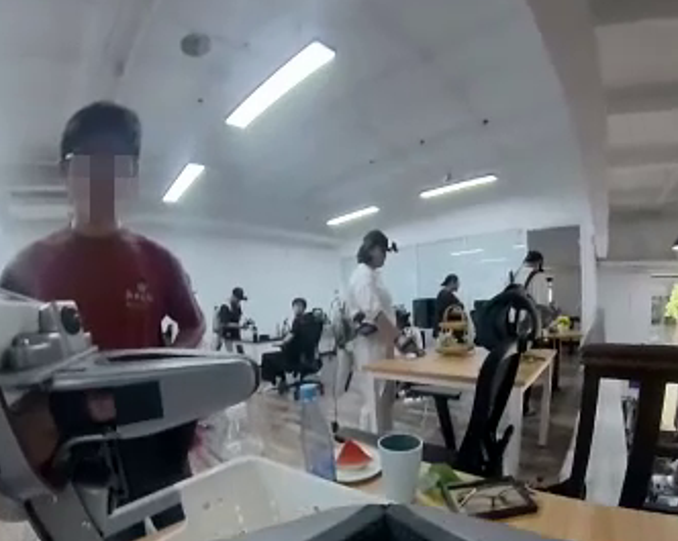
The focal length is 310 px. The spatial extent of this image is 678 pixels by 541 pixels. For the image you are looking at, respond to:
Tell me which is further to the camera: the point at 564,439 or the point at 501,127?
the point at 501,127

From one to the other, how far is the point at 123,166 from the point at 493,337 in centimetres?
103.2

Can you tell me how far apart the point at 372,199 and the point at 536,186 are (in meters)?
3.213

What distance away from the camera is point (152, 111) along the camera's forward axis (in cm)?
350.0

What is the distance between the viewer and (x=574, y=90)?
3.961 feet

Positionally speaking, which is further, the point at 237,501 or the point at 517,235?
the point at 517,235

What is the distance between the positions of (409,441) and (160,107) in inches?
172.42

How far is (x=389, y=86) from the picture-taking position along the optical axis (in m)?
3.424

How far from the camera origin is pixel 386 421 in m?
1.861

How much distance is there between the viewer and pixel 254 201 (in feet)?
20.396

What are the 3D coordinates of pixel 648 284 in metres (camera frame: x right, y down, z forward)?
(5.582, -0.117, 4.095)

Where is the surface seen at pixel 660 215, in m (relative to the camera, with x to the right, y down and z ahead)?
(5.641, -1.431, 3.985)

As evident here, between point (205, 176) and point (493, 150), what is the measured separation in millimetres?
4716

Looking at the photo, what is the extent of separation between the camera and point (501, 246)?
4721 mm

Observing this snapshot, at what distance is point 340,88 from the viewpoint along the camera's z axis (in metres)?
3.503

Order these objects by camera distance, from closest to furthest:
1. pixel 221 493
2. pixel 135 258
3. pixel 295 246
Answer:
pixel 221 493
pixel 135 258
pixel 295 246

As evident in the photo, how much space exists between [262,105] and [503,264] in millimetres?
4081

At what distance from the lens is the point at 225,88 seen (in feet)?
11.024

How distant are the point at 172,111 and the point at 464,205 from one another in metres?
4.513

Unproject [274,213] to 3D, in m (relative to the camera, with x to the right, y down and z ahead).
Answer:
(-1.278, -1.154, 6.359)

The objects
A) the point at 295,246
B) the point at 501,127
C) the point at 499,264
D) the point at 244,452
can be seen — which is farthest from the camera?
the point at 295,246

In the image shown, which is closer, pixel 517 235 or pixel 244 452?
pixel 244 452

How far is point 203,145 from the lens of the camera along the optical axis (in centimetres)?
449.1
